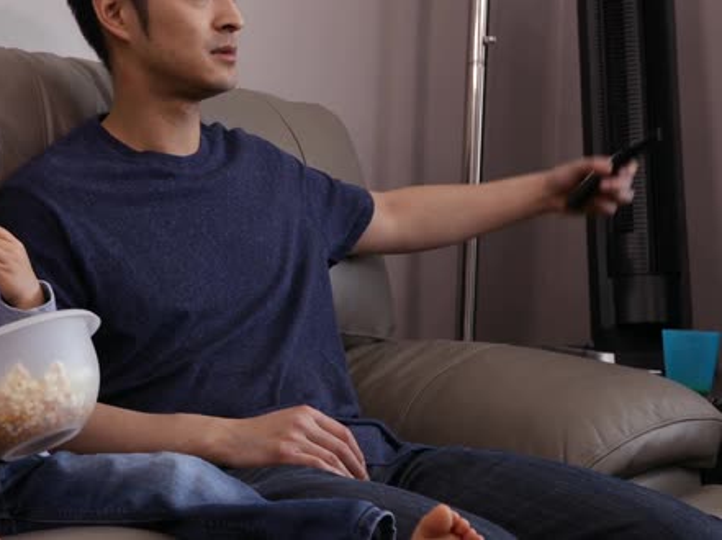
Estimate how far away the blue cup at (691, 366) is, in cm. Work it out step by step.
Edges: (700, 330), (701, 394)
True size ~ 9.4 cm
Size in the image = sqrt((701 - 700)**2 + (394 - 330)**2) = 64 px
Focal length ~ 2120 px
Depth = focal length * true size / size in the image = 2120 * 9.4 / 64 = 311.4 cm
